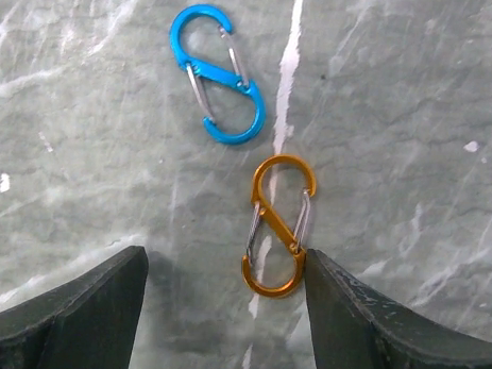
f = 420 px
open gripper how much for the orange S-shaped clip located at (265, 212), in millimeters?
20
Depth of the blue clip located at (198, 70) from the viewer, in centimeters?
14.7
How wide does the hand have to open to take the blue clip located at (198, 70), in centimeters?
2.0
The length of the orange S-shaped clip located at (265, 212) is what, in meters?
0.052
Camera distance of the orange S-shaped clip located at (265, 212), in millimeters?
152
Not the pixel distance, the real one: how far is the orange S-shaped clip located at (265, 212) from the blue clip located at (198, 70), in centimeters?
5.6
